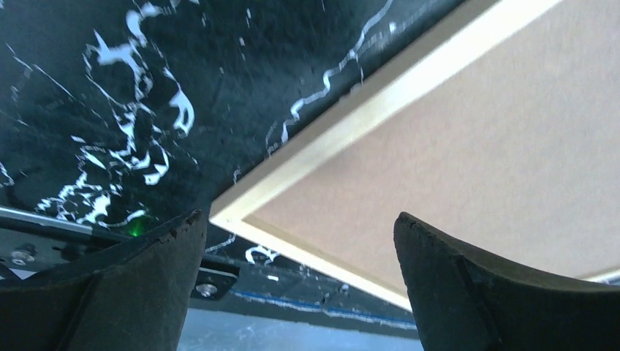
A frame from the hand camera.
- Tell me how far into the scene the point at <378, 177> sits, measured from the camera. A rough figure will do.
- 20 centimeters.
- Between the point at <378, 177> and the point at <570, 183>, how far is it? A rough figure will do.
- 13 centimeters.
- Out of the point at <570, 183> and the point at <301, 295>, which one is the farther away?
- The point at <301, 295>.
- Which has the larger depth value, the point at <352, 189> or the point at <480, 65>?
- The point at <352, 189>.
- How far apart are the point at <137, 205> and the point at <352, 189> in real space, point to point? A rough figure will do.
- 15 centimeters.
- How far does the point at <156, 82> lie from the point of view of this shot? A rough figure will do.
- 15 centimeters.
